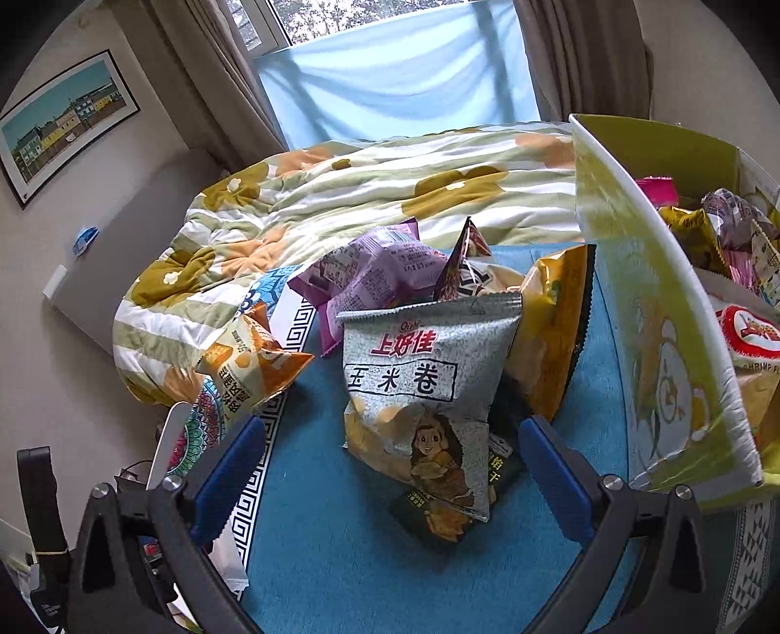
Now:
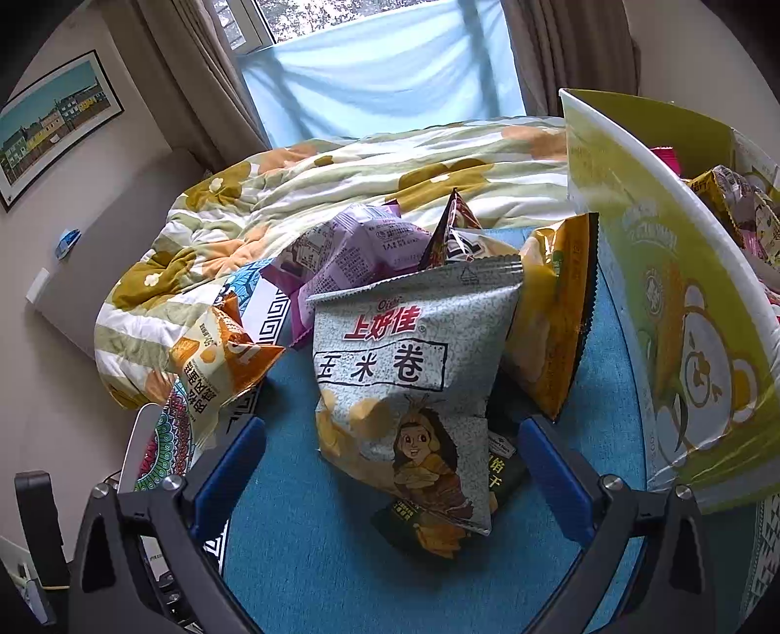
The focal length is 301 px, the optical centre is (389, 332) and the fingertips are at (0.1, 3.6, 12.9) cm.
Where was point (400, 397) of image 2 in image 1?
[418, 405]
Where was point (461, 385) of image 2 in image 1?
[467, 397]
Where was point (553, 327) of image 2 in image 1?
[548, 348]
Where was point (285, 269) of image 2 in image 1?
[313, 283]
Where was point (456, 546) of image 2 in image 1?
[459, 530]
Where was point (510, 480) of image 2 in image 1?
[508, 475]
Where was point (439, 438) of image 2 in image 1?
[448, 438]
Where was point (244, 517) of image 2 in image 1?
[273, 504]
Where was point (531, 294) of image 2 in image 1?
[530, 320]
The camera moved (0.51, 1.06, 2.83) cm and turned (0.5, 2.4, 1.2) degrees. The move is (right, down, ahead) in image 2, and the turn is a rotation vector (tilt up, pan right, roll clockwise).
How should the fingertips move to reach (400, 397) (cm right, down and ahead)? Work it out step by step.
Match in image 1: (418, 405)
Lens distortion: small
Corrected for the turn = (418, 405) rotated by (-0.5, -2.4, -1.2) degrees = (407, 407)
Parallax in y = 407 - 397 = 10 px
Pixels from centre = 407 - 332 = 75 px
Depth = (focal length * move down - pixels from centre * move ahead) / parallax = (301 * 1.06 - 75 * 2.83) / 10 = (319.06 - 212.25) / 10 = 106.81 / 10 = 10.7 cm
Right of the camera = (x - centre x) * depth / focal length = (400 - 389) * 10.7 / 301 = 0.4 cm
Down from the camera = (y - centre y) * depth / focal length = (397 - 332) * 10.7 / 301 = 2.3 cm
From the fingertips = (right, down, depth) - fingertips = (0.4, 2.3, 10.7) - (0.1, 3.6, 12.9) = (0.3, -1.3, -2.2) cm
Between the fingers? no
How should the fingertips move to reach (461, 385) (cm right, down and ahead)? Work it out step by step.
Match in image 1: (467, 397)
Lens distortion: too large to triangulate
Depth by eye ≈ 11.5 cm
Right of the camera ≈ 2.9 cm
Down from the camera ≈ 2.1 cm
From the fingertips = (right, down, depth) - fingertips = (2.9, 2.1, 11.5) - (0.1, 3.6, 12.9) = (2.8, -1.5, -1.4) cm
Between the fingers? no
